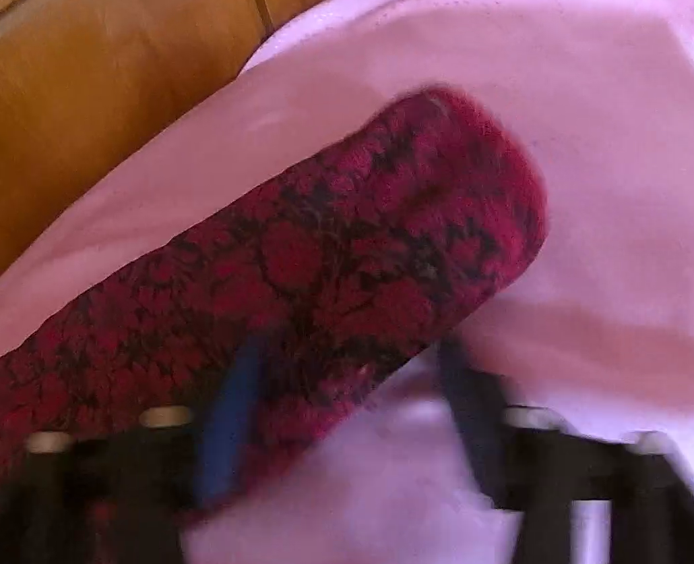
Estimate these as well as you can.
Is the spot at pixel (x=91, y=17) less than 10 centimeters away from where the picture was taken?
no
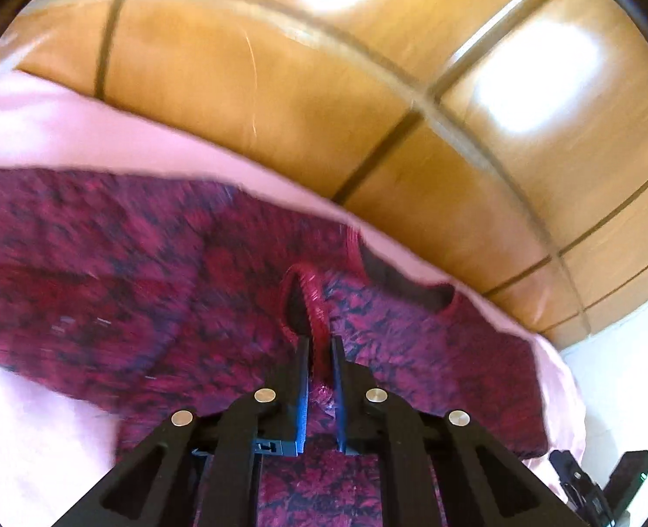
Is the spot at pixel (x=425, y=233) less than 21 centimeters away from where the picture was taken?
no
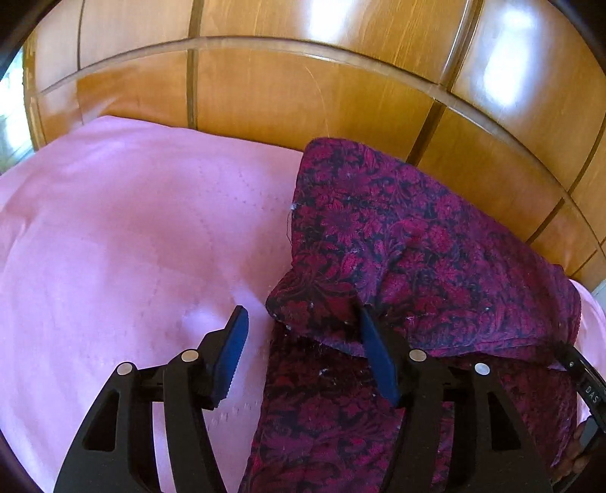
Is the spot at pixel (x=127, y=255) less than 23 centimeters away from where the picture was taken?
yes
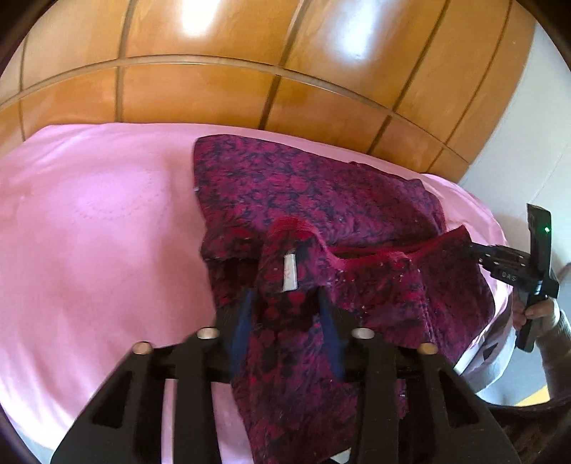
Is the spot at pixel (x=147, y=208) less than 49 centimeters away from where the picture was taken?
yes
